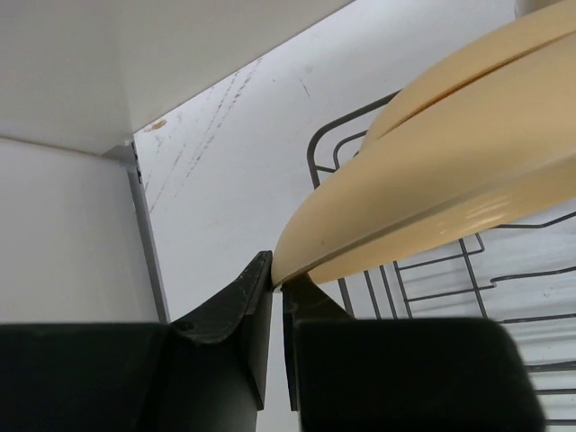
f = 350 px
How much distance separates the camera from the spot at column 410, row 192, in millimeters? 88 millimeters
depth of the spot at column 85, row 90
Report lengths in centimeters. 42.0 centimeters
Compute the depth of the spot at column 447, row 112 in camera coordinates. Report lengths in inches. 3.5 inches
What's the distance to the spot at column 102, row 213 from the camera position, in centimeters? 58.3 centimeters
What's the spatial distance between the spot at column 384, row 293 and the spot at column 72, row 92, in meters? 0.428 meters
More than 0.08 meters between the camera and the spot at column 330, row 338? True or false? False
